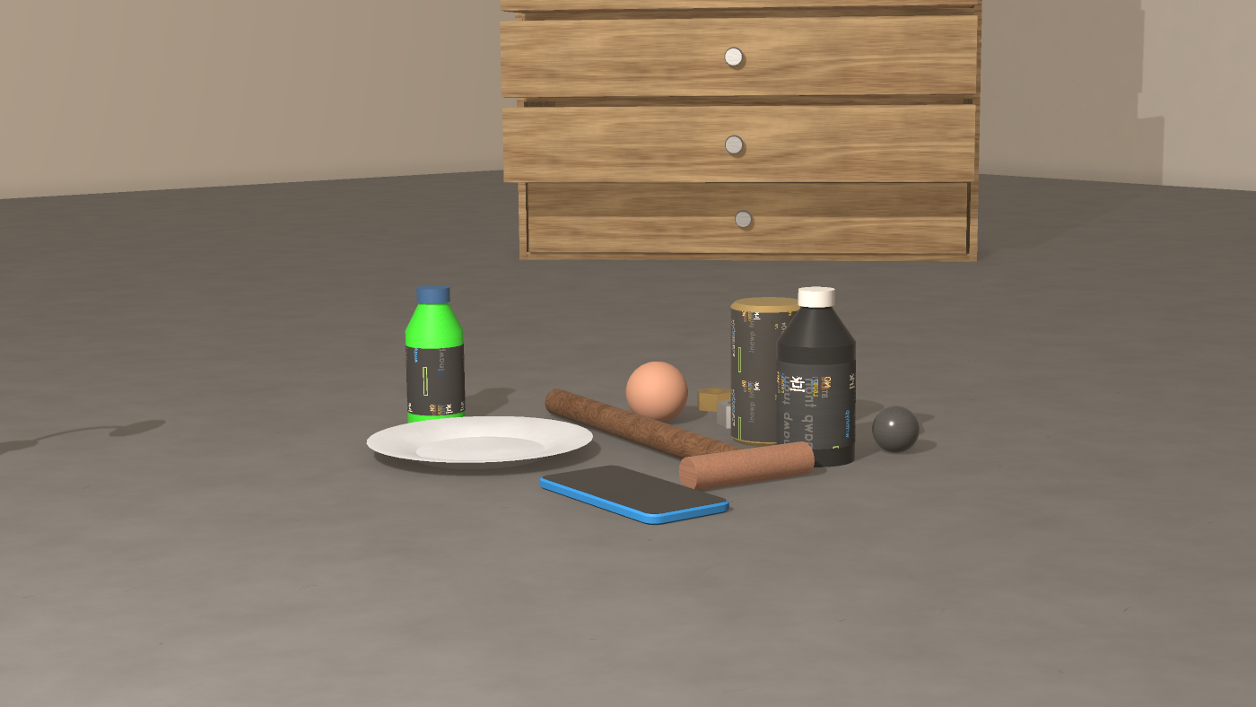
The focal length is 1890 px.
Of the spot at pixel (1044, 24) and the can located at (756, 366), nearest the camera position is the can located at (756, 366).
Along the camera's viewing axis, the bottle located at (434, 358) is 1.69 meters out.
Measured from the camera, the phone located at (634, 494) is 1.42 meters away.
The spot at pixel (631, 620) lies at roughly 1.14 meters from the camera.
The spot at pixel (641, 376) lies at roughly 1.70 meters from the camera.
When the spot at pixel (650, 456) and the spot at pixel (685, 518) are compared by camera distance, the farther is the spot at pixel (650, 456).
